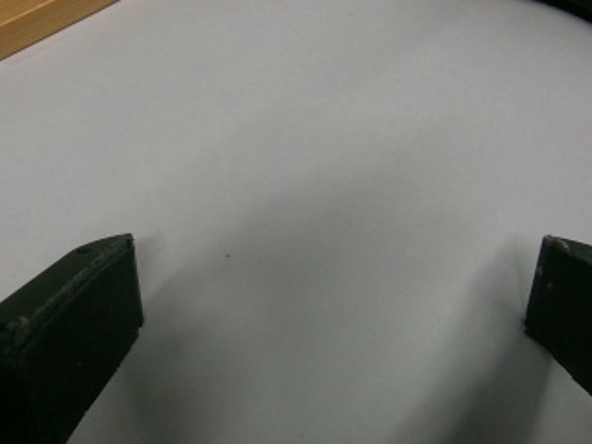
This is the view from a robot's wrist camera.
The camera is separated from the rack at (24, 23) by 13.7cm.
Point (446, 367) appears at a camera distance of 9.7cm.
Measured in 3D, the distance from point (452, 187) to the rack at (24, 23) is 15.2cm.
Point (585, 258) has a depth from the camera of 7.4cm.
